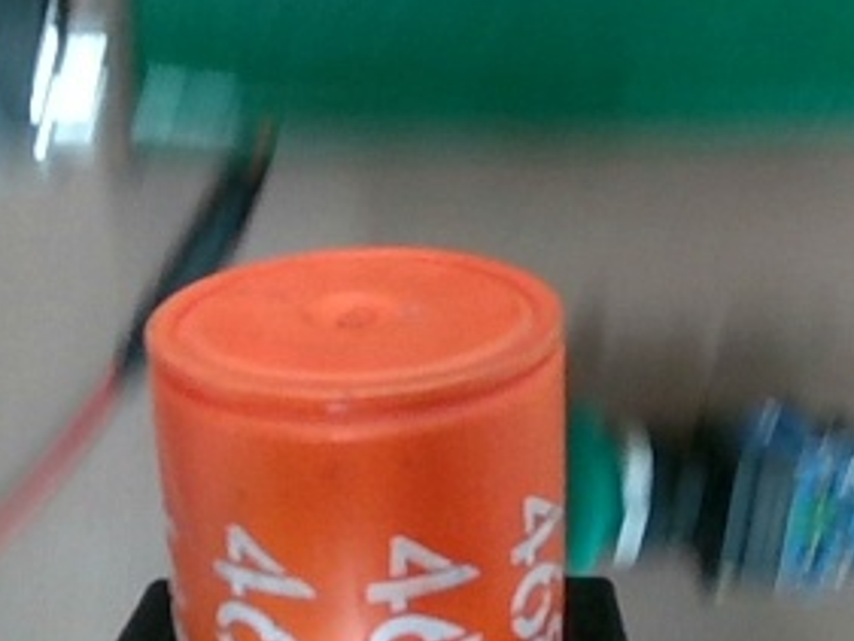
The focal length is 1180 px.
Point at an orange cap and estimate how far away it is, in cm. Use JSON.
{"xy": [363, 396], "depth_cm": 10.9}
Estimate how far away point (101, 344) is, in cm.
27.2
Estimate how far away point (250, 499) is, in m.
0.11
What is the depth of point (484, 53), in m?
0.20
